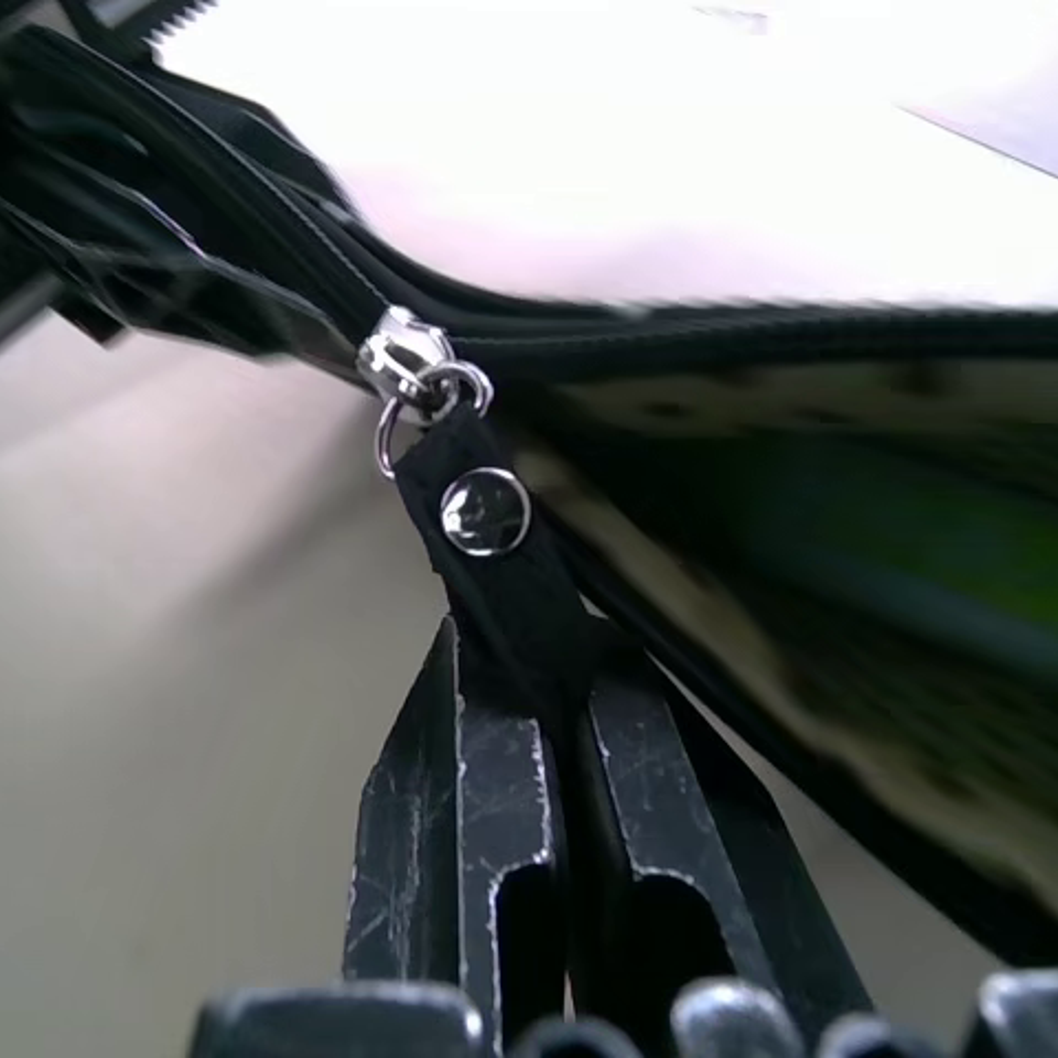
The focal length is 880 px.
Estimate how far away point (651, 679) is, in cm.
7.7
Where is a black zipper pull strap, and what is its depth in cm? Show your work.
Position in the image: (501, 554)
Endpoints: (436, 426), (568, 720)
Size in pixels = √((568 - 436)² + (720 - 426)²) = 322 px
True size ≈ 3.0 cm
Distance from the camera = focal length · true size / size in pixels = 880 · 3.0 / 322 = 8.2 cm
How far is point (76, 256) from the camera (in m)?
0.121
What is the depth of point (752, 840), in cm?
6.2
